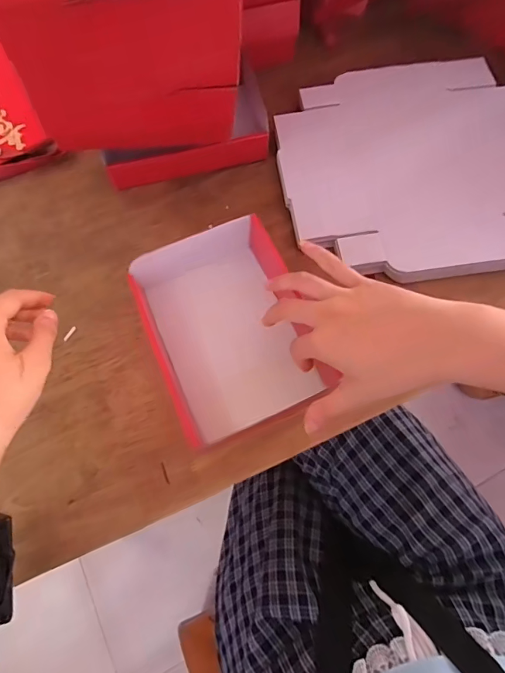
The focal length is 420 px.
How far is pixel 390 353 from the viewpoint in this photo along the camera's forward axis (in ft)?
0.904

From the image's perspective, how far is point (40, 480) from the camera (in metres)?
0.350

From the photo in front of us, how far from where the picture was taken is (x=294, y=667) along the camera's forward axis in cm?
39.1

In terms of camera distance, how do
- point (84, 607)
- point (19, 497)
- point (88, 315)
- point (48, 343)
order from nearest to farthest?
point (48, 343), point (19, 497), point (88, 315), point (84, 607)

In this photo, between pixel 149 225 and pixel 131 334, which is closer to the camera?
pixel 131 334

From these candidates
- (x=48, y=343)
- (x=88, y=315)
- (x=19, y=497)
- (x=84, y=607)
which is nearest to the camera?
(x=48, y=343)

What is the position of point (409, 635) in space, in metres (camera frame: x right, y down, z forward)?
(0.136, 0.260, 0.371)

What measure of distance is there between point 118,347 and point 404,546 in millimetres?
349

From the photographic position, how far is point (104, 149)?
42.1cm

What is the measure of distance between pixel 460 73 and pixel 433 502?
18.72 inches

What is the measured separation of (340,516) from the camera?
0.482 m

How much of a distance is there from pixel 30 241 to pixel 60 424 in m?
0.205

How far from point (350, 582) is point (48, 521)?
0.313m

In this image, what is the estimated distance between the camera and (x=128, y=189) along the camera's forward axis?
17.67 inches

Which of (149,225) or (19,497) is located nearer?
(19,497)

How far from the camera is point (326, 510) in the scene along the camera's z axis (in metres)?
0.497

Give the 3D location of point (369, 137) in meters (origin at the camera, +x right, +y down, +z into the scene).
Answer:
(0.131, -0.223, 0.468)

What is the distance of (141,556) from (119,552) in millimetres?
54

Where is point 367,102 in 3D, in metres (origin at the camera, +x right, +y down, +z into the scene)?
(0.130, -0.266, 0.473)

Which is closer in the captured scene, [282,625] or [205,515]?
[282,625]

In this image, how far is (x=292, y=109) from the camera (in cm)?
51.6

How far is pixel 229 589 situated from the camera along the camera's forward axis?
498mm

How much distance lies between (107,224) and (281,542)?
0.389 metres
